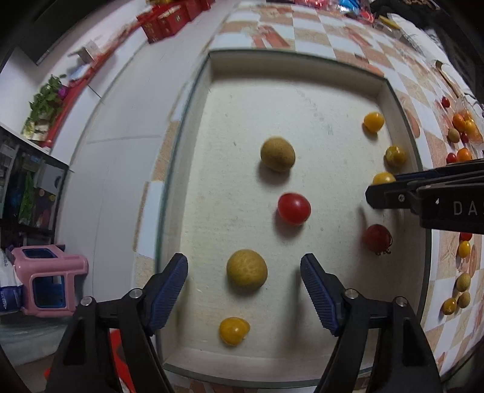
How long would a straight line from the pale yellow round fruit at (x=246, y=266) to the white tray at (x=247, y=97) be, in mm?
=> 154 mm.
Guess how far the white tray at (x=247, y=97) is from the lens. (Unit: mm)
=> 162 mm.
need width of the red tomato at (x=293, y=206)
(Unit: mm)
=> 23 mm.
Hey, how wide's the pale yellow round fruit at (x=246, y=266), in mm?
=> 26 mm.
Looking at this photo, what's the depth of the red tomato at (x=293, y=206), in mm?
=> 118 mm.
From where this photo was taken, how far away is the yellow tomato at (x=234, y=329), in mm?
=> 108 mm.
